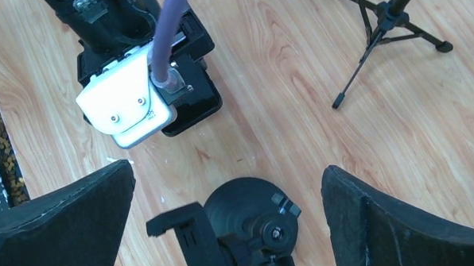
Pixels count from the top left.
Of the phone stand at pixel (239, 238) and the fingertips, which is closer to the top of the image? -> the fingertips
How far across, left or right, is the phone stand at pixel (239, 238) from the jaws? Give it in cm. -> 0.6 cm to the right
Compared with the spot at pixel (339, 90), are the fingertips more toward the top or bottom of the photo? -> bottom
